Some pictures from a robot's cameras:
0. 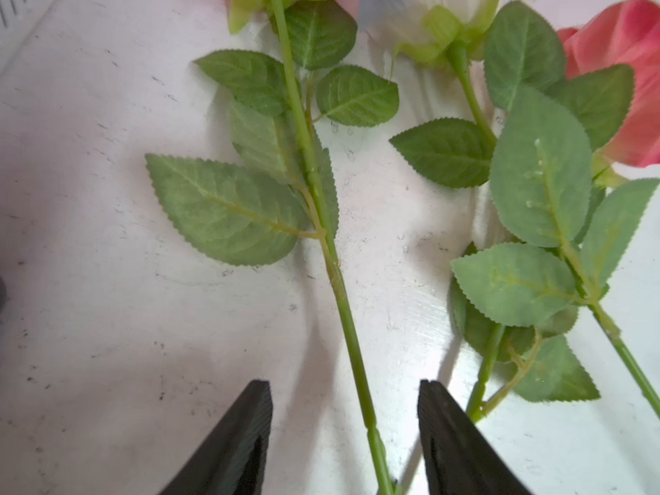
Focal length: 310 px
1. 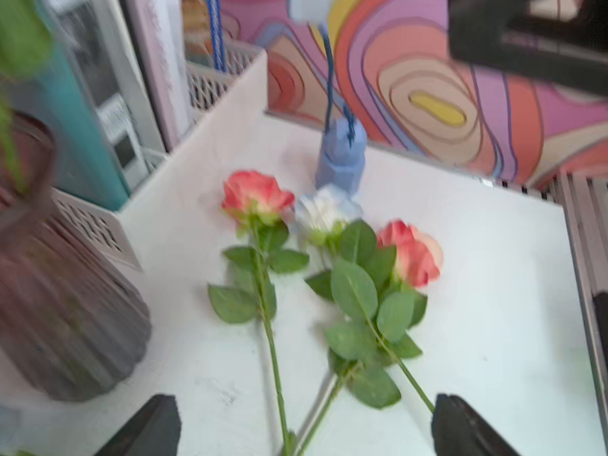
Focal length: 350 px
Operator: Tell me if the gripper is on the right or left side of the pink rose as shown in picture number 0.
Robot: left
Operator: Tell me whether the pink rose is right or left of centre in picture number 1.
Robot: right
